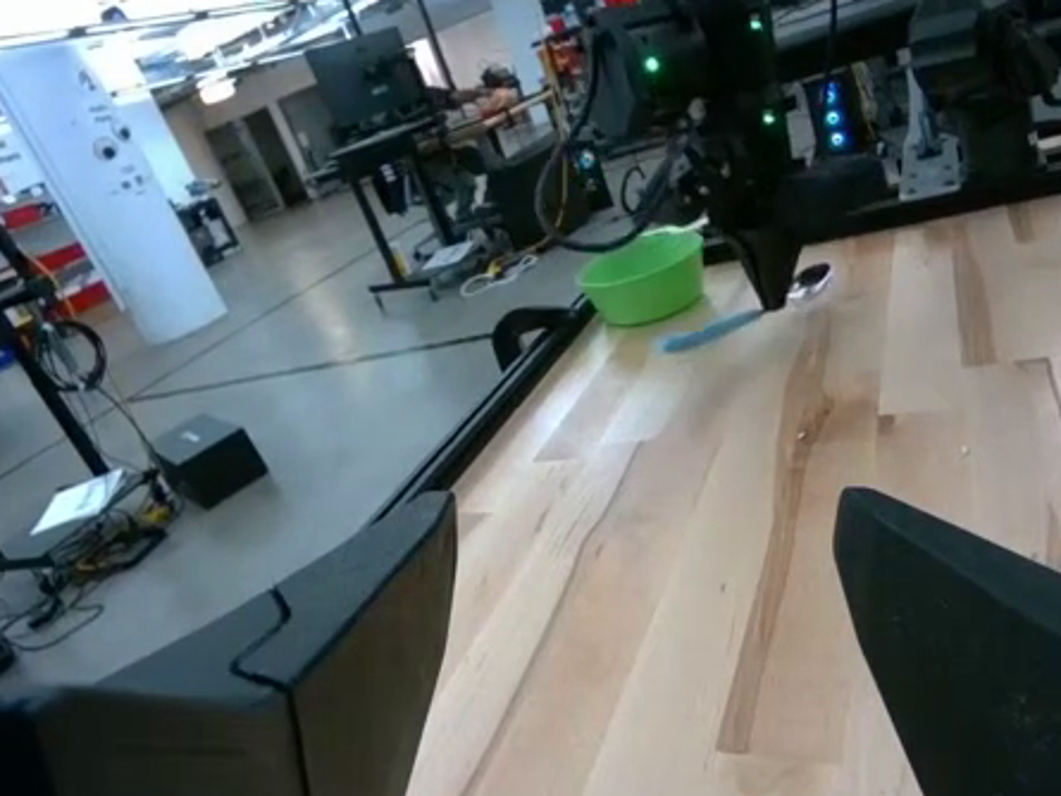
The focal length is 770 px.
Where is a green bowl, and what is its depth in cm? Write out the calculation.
Location: (644, 277)
Opposite edges: (592, 302), (701, 254)
Apparent span = √((701 - 592)² + (302 - 254)²) = 119 px
Actual span ≈ 10.8 cm
Depth = focal length × actual span / apparent span = 770 × 10.8 / 119 = 69.9 cm
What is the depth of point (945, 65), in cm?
62.4
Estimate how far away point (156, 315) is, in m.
4.881
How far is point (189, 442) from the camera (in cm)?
327.9
